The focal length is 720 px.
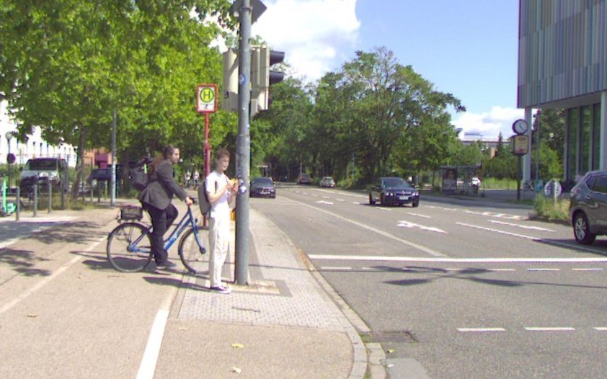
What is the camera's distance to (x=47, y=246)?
11576 millimetres

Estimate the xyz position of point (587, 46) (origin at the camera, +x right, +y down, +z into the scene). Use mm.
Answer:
(23116, -11420, 63157)

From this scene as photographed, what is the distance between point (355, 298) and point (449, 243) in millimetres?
7904

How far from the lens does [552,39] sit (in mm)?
69129

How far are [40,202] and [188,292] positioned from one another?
15.3 meters

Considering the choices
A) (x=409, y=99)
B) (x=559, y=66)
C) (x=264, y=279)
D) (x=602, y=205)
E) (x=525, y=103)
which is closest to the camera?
(x=264, y=279)

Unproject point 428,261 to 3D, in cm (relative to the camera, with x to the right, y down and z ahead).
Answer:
(219, 125, 1337)

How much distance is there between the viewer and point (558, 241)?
1719 cm

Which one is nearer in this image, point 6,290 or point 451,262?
point 6,290

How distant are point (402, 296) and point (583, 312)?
6.90ft

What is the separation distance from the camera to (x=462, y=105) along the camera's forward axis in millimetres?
82324

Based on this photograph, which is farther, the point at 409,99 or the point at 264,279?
the point at 409,99

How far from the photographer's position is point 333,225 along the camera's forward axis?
21.7 m

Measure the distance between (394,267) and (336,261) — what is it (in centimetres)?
104

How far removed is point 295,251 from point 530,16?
6642 cm

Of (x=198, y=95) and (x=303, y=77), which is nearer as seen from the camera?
(x=198, y=95)

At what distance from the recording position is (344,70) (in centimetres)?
8067

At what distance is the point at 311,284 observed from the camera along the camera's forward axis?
1038cm

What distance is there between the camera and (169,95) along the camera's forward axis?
21.5 m

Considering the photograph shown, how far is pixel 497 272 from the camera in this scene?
12219mm

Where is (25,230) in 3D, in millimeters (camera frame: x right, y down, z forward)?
(-5530, 805, 13642)

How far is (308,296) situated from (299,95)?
71189 millimetres

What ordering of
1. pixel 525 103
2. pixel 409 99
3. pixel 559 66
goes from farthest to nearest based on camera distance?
pixel 409 99 > pixel 525 103 > pixel 559 66
